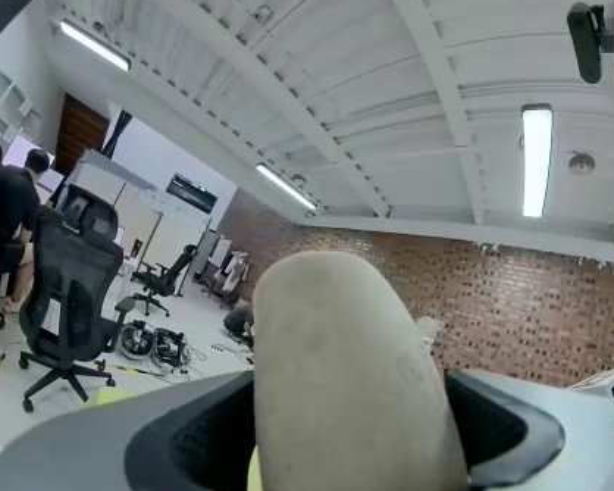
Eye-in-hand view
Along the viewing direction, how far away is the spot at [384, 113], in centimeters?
~186cm

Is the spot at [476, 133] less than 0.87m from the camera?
no

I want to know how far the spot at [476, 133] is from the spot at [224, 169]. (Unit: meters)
~3.76m

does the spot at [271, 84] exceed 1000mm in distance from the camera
yes

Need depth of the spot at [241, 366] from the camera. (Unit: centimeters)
~238cm

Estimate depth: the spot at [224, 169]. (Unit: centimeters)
~385cm

